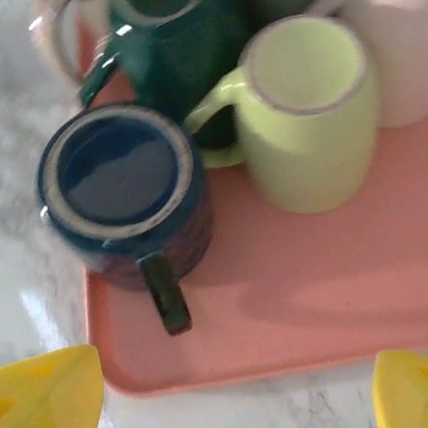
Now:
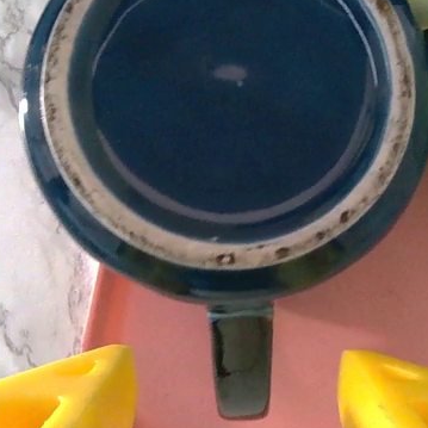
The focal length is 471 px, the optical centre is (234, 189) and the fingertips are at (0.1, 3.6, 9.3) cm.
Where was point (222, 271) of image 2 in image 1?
[133, 236]
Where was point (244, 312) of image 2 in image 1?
[151, 253]
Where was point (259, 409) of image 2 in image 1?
[183, 321]
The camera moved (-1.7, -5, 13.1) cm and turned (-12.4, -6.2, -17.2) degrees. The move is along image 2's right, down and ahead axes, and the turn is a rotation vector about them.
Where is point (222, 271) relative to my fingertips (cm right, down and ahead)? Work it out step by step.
Match in image 1: (133, 236)
Lens distortion: small
With the camera's turn undone = (133, 236) rotated by (12.4, 6.2, 17.2) degrees = (190, 111)
Shift in y = 111 − 271 = -160 px
Pixels from centre = 111 − 189 = -78 px
Depth = (focal length × move down − pixels from centre × move ahead) ÷ shift = (471 × (-5) − (-78) × 13.1) ÷ (-160) = (-2355 − (-1021.8)) ÷ (-160) = -1333.2 ÷ (-160) = 8.3 cm
Right of the camera = (x − centre x) × depth ÷ focal length = (222 − 234) × 8.3 ÷ 471 = -0.2 cm
Down from the camera = (y − centre y) × depth ÷ focal length = (271 − 189) × 8.3 ÷ 471 = 1.4 cm
Offset = (right, down, depth) − fingertips = (-0.2, 1.4, 8.3) − (0.1, 3.6, 9.3) = (-0.3, -2.2, -1.0) cm
Would the fingertips close on that exact spot? no
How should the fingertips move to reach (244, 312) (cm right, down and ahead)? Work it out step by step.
Match in image 1: (151, 253)
Lens distortion: small
With the camera's turn undone = (151, 253) rotated by (12.4, 6.2, 17.2) degrees = (202, 132)
Shift in y = 132 − 312 = -180 px
Pixels from centre = 132 − 189 = -57 px
Depth = (focal length × move down − pixels from centre × move ahead) ÷ shift = (471 × (-5) − (-57) × 13.1) ÷ (-180) = (-2355 − (-746.7)) ÷ (-180) = -1608.3 ÷ (-180) = 8.9 cm
Right of the camera = (x − centre x) × depth ÷ focal length = (244 − 234) × 8.9 ÷ 471 = 0.2 cm
Down from the camera = (y − centre y) × depth ÷ focal length = (312 − 189) × 8.9 ÷ 471 = 2.3 cm
Offset = (right, down, depth) − fingertips = (0.2, 2.3, 8.9) − (0.1, 3.6, 9.3) = (0.1, -1.3, -0.4) cm
Would the fingertips close on that exact spot? maybe
